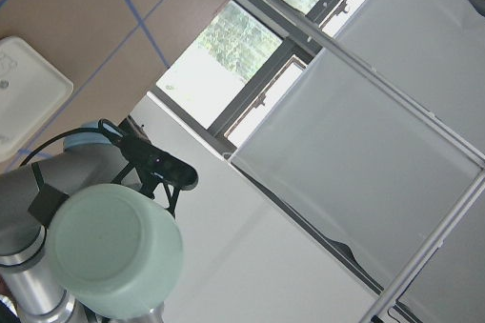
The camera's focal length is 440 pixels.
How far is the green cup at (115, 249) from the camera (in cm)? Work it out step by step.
Actual size ≈ 13.0 cm
Edge pixels: (60, 208), (171, 291)
Size in the image = √((171 - 60)² + (291 - 208)²) = 139 px
Depth = focal length × actual size / size in the image = 440 × 13.0 / 139 = 41.2 cm
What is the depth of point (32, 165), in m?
0.53
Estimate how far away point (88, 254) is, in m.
0.39
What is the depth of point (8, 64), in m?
0.74
